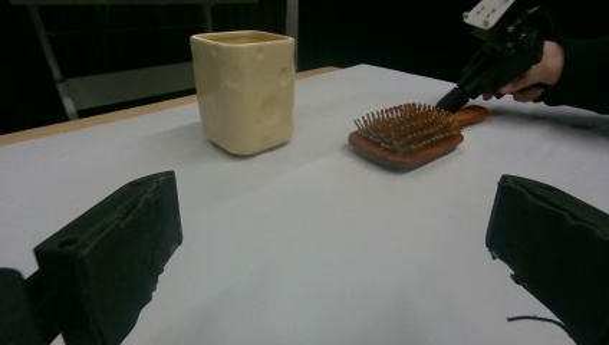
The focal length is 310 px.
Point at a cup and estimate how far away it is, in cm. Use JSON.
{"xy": [244, 68], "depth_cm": 27.5}
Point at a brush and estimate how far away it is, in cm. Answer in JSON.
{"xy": [408, 132], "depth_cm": 31.7}
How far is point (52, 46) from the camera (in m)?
1.347
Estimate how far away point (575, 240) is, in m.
0.066
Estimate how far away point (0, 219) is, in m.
0.232
